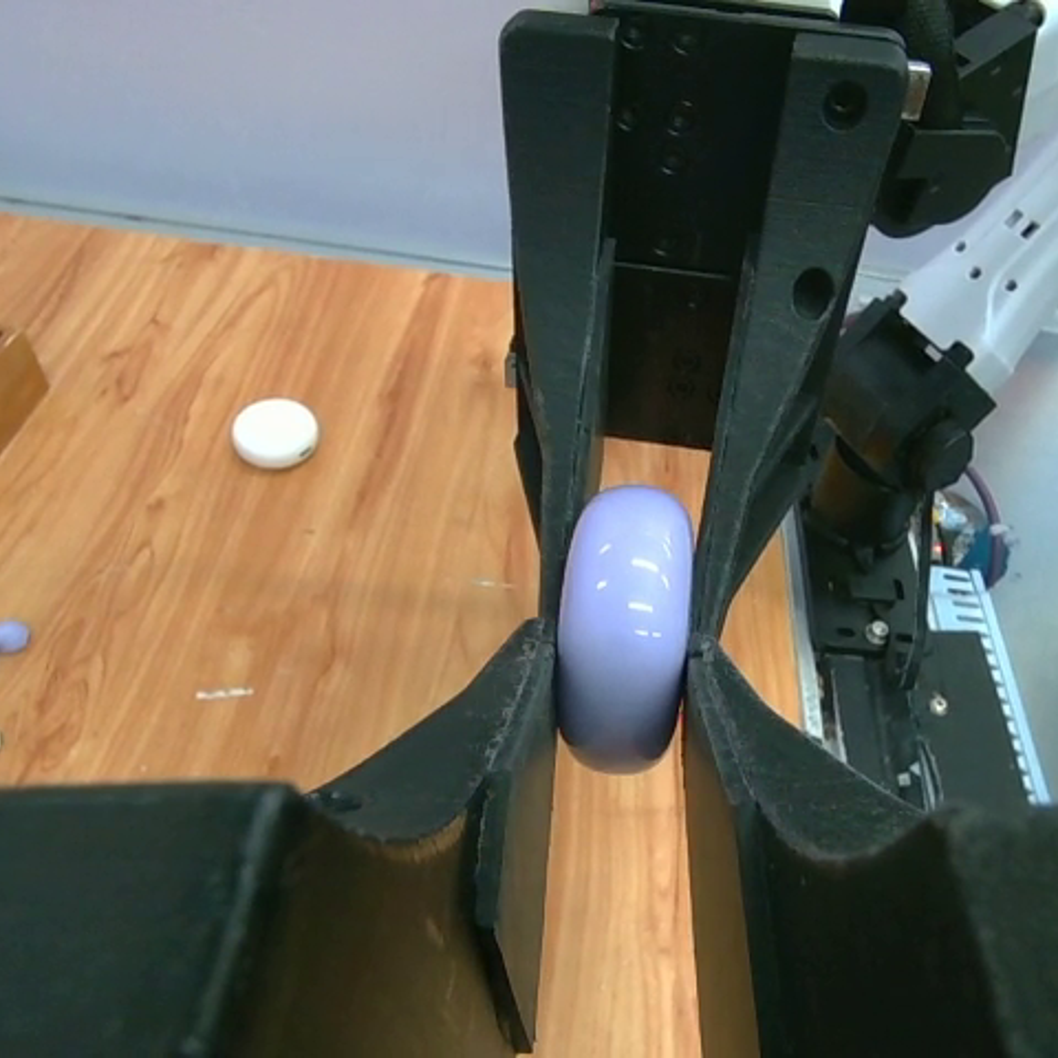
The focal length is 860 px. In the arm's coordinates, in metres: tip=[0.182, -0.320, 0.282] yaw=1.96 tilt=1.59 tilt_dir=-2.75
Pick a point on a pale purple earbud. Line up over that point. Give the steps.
Pale purple earbud: at (7, 638)
Where the gripper would land: (617, 643)
Offset right in the image ~ -0.277 m
Offset up in the image ~ 0.144 m
Image right, in the arm's axes = (cos(yaw), sin(yaw)) = (cos(1.96), sin(1.96)) = (-0.379, 0.925)
Image up, in the arm's axes = (-sin(yaw), cos(yaw)) = (-0.925, -0.379)
Move = offset right * image right + offset up * image up = -0.277 * (-0.379, 0.925) + 0.144 * (-0.925, -0.379) = (-0.028, -0.311) m
Goal = tip + move = (0.182, -0.320) + (-0.028, -0.311) = (0.154, -0.631) m
Length of the move = sqrt((-0.028)**2 + (-0.311)**2) = 0.312 m
Lined up before the move (within 0.02 m)? 0.312 >= 0.02, so no
